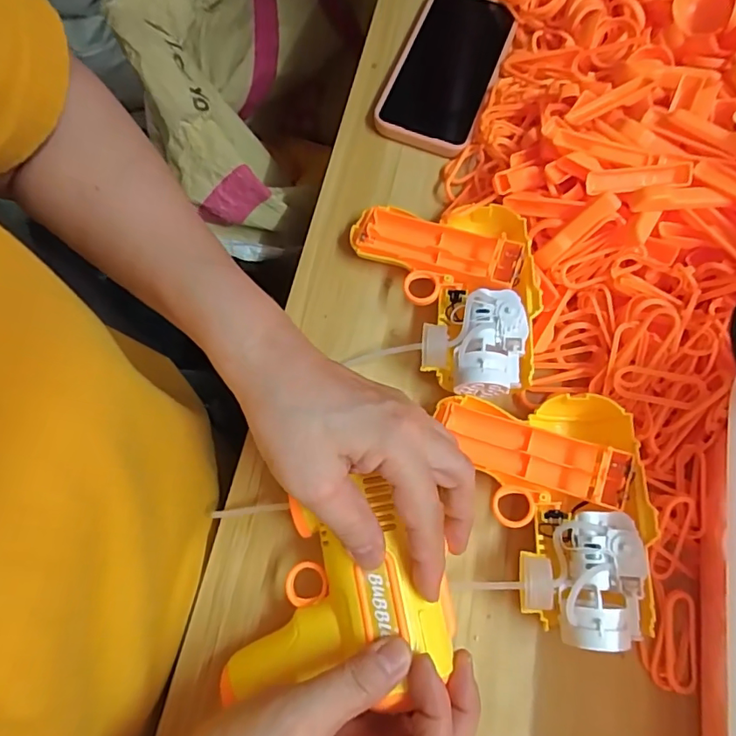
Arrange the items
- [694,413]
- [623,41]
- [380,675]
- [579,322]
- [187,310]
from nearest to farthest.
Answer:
1. [380,675]
2. [187,310]
3. [694,413]
4. [579,322]
5. [623,41]

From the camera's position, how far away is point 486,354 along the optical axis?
303 millimetres

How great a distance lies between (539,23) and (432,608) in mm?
457

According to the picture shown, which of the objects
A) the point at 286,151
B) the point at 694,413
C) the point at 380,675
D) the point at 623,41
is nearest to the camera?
the point at 380,675

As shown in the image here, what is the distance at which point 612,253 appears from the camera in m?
0.328

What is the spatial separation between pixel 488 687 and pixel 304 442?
191 mm

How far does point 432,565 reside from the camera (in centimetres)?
24.6

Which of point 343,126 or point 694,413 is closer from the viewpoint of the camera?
point 694,413

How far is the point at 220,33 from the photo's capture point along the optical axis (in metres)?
0.646

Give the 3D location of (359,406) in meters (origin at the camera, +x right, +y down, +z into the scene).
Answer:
(-0.003, 0.018, 0.232)

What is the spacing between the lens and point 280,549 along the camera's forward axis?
313 mm

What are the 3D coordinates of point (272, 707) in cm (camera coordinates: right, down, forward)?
(-3.9, 14.0, 21.3)

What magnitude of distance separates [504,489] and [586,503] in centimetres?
4.7

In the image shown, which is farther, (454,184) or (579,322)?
(454,184)

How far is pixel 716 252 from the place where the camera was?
31.2 cm

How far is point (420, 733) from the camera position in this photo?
22.0 cm

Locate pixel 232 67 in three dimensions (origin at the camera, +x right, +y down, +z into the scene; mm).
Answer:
(-181, -404, 699)

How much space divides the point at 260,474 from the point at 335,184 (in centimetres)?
23.0

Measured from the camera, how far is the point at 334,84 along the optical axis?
782 mm

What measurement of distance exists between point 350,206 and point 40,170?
195 millimetres

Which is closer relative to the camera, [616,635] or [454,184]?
[616,635]

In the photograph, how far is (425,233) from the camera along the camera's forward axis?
14.12 inches

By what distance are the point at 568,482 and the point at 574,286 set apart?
5.07 inches
